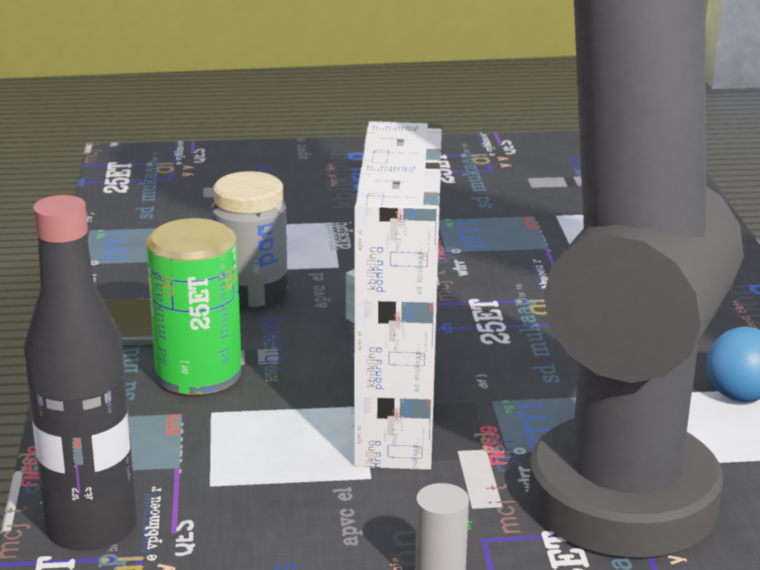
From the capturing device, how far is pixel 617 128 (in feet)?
2.79

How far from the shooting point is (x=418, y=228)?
0.95 m

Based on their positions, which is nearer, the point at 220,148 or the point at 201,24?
the point at 220,148

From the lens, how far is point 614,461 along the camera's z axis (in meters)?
0.95

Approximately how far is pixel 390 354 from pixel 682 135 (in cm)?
25.8

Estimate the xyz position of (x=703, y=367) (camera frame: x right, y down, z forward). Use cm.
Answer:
(25.6, 6.5, 116.6)

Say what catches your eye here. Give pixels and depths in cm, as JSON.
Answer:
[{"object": "bottle", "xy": [77, 390], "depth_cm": 89.7}, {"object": "box", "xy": [396, 295], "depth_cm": 97.4}]

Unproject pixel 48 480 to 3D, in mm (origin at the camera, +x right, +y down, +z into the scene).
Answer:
(-210, 124, 934)

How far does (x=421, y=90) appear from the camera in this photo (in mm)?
4024

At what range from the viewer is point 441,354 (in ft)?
3.87

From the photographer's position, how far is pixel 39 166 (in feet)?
11.58

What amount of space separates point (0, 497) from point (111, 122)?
164.3 centimetres

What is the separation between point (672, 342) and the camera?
874 millimetres

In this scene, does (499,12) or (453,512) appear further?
(499,12)

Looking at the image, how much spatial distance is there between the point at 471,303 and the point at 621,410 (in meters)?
0.34

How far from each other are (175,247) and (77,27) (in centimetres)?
313.0

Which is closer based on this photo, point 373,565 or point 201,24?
point 373,565

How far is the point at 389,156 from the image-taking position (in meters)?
1.02
